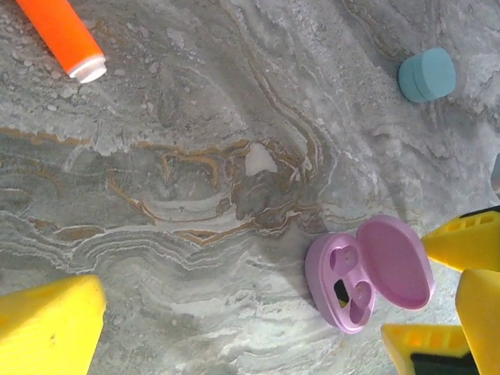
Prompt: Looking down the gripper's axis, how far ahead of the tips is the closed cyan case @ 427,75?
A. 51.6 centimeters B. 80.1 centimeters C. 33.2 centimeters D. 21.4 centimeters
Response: D

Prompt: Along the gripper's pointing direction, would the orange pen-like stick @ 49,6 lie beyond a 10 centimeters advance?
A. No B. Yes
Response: A

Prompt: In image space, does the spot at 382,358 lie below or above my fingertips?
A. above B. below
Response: B

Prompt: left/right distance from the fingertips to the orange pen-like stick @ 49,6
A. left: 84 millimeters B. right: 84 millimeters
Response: A

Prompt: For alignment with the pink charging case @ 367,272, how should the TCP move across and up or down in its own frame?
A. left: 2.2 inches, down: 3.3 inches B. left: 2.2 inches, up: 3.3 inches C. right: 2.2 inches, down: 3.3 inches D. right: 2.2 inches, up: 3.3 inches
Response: C

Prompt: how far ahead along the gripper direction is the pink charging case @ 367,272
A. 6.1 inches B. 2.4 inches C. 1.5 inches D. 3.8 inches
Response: D

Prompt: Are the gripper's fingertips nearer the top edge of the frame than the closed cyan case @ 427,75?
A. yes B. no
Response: B

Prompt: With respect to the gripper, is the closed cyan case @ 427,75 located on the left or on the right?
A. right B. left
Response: A

